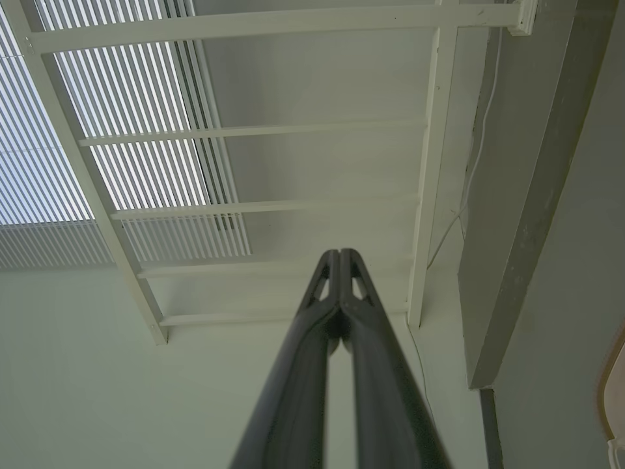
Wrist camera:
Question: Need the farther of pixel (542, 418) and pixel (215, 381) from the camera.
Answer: pixel (215, 381)

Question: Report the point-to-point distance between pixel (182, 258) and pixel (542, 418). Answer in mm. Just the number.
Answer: 1145

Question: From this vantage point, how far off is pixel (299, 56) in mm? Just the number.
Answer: 863

